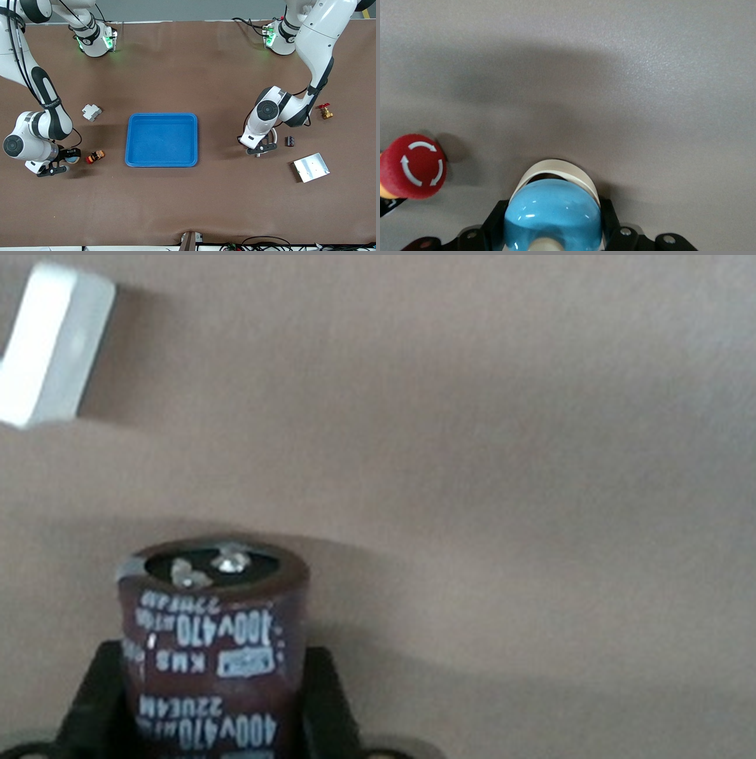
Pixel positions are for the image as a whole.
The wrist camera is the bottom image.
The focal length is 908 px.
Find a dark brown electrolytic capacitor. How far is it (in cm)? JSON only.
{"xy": [215, 646], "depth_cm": 12.7}
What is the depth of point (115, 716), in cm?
13.7
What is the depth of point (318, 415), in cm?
16.0
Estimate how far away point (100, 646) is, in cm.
16.2
